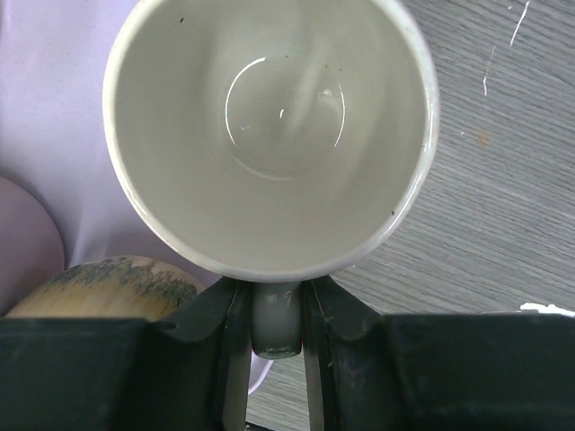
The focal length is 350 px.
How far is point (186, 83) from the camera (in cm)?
11.7
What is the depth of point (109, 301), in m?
0.129
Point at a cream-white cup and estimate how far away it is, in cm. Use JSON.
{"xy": [272, 125], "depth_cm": 15.8}
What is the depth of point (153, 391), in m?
0.046
